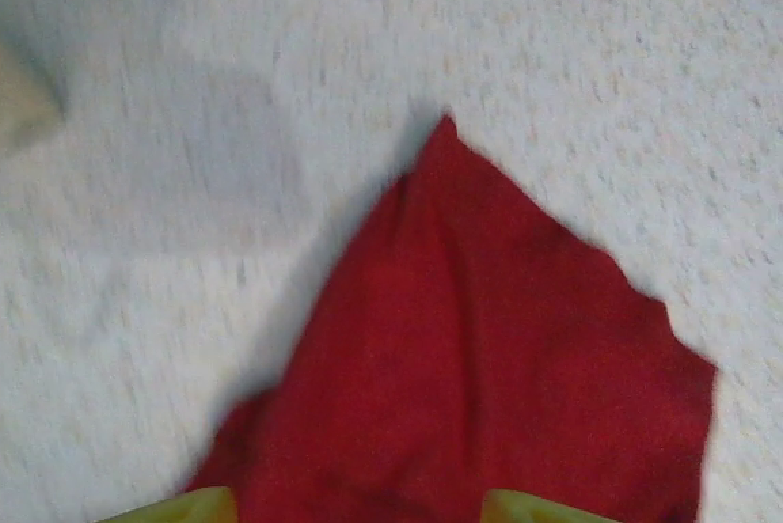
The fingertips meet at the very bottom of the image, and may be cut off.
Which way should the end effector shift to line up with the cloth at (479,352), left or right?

The side of the gripper that the cloth is on is the right.

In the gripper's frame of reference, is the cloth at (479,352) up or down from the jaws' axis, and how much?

The gripper's vertical error to the cloth at (479,352), expressed in its own frame, is 4.1cm down.

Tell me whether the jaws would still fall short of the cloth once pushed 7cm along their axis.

yes

